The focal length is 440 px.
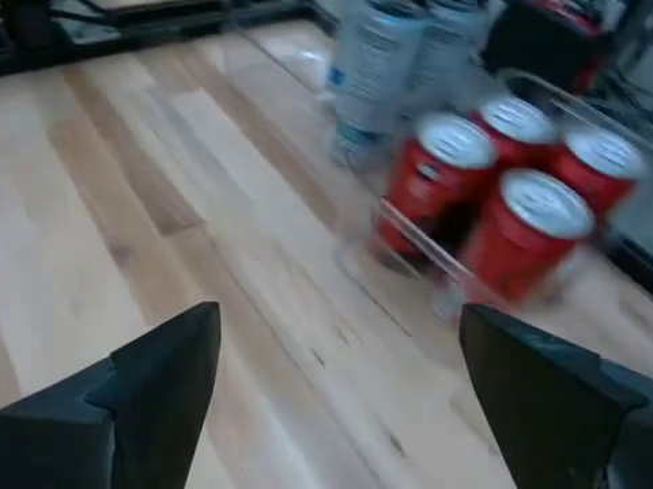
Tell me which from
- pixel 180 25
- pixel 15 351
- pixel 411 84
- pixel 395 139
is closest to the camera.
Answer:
pixel 15 351

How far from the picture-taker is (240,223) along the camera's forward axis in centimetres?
39.3

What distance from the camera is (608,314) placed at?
40.4cm

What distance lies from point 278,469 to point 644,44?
341.6 centimetres

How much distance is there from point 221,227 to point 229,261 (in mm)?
38

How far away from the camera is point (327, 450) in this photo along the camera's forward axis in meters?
0.287

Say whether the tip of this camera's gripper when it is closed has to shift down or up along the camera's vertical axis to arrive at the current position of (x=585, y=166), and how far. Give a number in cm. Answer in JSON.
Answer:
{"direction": "up", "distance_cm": 7.4}

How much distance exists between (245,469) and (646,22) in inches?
131.81

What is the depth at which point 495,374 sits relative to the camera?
0.092 m

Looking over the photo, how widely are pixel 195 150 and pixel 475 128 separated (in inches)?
10.56

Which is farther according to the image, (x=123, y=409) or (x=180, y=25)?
(x=180, y=25)

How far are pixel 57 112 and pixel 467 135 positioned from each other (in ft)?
1.322

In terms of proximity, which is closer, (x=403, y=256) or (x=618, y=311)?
(x=403, y=256)

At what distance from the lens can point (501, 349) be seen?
9.0cm

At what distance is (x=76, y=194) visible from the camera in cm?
37.9

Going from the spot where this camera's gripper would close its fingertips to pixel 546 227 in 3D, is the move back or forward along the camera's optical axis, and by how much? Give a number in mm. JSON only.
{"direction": "forward", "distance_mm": 160}

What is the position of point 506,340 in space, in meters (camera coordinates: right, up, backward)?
(0.035, -0.019, -0.087)

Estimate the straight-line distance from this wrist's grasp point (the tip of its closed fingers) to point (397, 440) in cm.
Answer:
22.5

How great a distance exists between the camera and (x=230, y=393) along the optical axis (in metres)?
0.297

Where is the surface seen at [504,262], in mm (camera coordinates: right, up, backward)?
(113, -12, -288)

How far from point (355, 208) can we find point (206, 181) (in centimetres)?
14.6

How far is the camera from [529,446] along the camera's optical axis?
0.267 ft

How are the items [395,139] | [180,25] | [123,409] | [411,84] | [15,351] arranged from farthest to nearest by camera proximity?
[180,25]
[395,139]
[411,84]
[15,351]
[123,409]

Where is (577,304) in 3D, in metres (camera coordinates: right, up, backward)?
(0.223, -0.054, -0.404)

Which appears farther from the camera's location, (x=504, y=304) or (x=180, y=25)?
(x=180, y=25)

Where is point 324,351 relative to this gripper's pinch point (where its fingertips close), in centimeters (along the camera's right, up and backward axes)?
(-0.6, -6.1, -22.1)

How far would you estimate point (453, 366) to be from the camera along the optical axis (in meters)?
0.343
